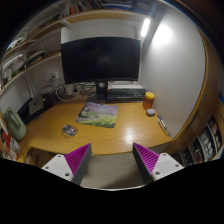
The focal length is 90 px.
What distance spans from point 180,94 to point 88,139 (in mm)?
566

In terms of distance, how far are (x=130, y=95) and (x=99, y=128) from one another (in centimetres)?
37.8

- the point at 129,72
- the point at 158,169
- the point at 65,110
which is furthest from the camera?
the point at 65,110

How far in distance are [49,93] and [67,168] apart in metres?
1.021

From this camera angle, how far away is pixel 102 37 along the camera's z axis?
15.68 inches

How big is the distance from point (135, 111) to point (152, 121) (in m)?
0.148

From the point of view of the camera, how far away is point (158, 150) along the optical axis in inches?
26.29

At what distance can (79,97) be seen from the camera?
76.9cm

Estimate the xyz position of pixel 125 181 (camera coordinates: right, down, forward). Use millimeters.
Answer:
(176, 923, 863)

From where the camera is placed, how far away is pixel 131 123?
54.9cm

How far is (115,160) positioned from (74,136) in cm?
89.6

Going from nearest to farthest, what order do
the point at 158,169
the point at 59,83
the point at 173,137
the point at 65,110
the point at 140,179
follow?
the point at 158,169 < the point at 173,137 < the point at 65,110 < the point at 59,83 < the point at 140,179

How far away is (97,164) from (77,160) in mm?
1184

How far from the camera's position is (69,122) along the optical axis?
1.769 ft

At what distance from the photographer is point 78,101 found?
2.357ft

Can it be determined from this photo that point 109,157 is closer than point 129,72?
No

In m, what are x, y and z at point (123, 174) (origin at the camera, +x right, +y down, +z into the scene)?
(0.153, 0.848, 0.947)

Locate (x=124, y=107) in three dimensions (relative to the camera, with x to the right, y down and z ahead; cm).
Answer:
(9.5, -3.2, 67.0)

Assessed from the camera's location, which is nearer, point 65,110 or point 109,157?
point 65,110

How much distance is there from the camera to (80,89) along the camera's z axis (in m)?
0.834

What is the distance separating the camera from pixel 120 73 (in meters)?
0.580

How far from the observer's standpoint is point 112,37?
404mm

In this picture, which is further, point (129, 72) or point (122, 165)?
point (122, 165)
